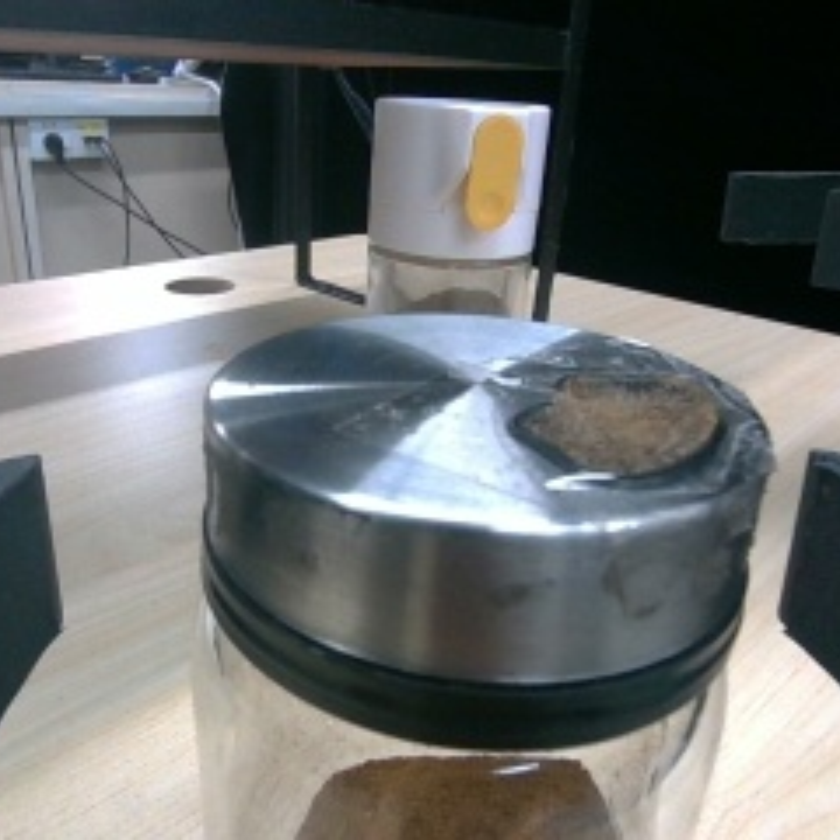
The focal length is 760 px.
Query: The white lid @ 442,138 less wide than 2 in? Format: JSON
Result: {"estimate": false}
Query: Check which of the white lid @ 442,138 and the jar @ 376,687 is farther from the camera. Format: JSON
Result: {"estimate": "white lid"}
